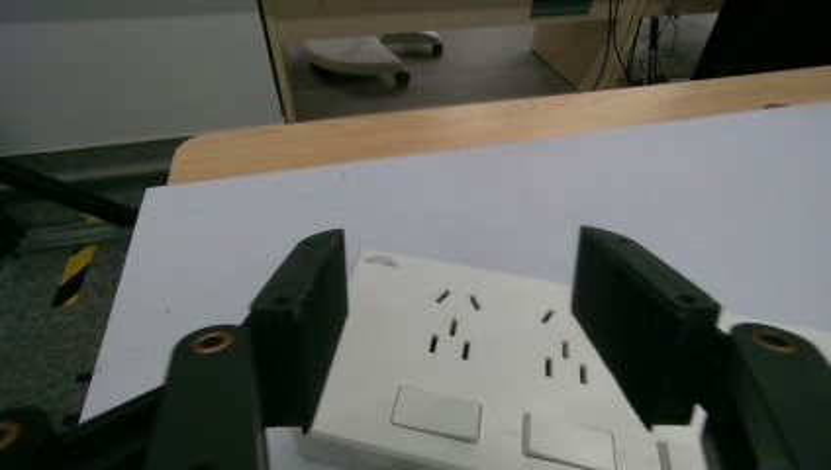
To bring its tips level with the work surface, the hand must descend 3.4 inches.
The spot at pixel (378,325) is 1.0 inches above the work surface.
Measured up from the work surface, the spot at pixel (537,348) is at 1.0 inches.
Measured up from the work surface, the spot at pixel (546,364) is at 1.0 inches.
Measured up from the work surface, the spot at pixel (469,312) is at 1.0 inches.
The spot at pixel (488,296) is 1.0 inches above the work surface.
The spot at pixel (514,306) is 1.0 inches above the work surface.
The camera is 6.8 inches above the work surface.
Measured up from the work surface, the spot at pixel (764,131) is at 0.0 inches.
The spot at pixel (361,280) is 1.0 inches above the work surface.
